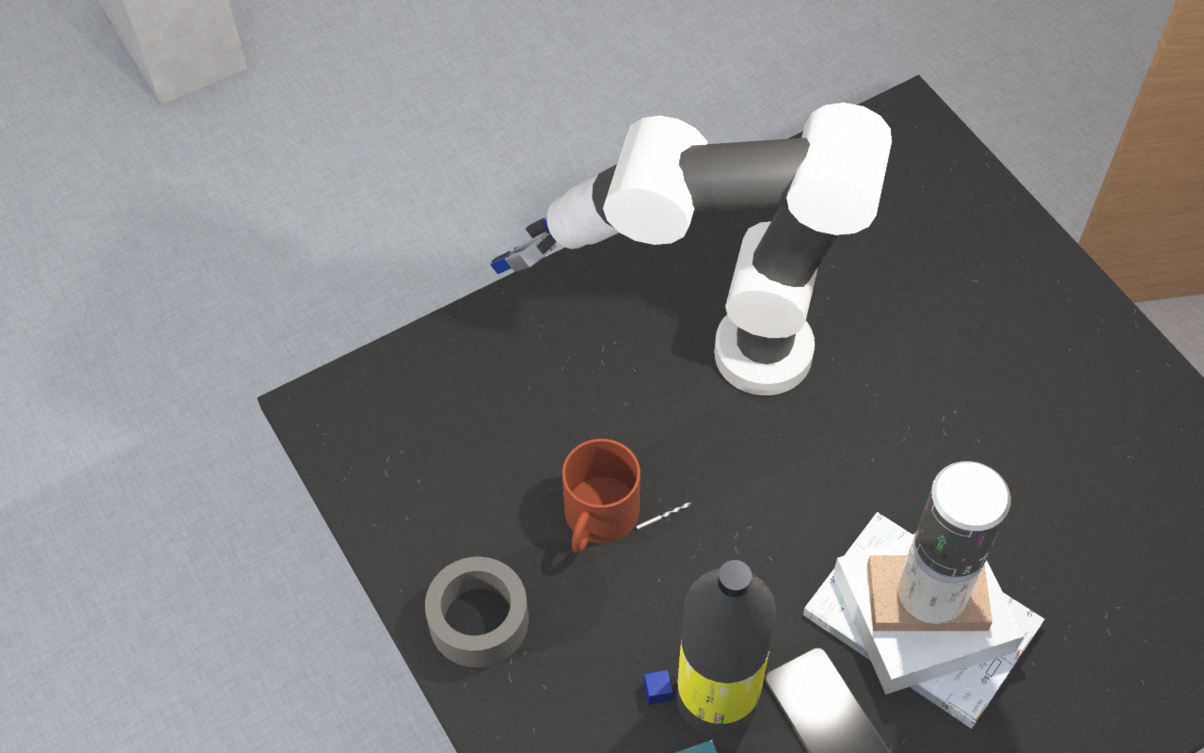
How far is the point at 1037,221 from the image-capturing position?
2077mm

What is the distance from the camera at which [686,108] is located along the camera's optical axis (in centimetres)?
310.9

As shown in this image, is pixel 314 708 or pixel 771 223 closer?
pixel 771 223

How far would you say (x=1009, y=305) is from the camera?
79.12 inches

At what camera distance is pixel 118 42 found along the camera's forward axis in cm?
321.2

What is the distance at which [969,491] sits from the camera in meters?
1.528

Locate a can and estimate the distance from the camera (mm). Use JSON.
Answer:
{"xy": [962, 519], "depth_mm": 1513}

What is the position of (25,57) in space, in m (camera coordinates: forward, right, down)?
(3.193, -1.134, -0.627)

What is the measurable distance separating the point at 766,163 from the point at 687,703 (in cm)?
56.3

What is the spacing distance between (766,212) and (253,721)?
1.115m

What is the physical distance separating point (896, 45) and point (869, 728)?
1.816m

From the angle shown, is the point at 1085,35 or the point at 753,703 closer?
the point at 753,703

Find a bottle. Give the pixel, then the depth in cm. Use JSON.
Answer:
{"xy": [724, 648], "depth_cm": 152.3}

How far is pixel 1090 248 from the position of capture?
8.842ft

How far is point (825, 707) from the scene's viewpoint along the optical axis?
1.730m

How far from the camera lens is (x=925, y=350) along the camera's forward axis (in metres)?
1.976

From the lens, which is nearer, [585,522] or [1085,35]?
[585,522]

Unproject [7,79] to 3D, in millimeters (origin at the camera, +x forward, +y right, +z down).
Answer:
(3164, -1160, -579)

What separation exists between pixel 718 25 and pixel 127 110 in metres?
1.162
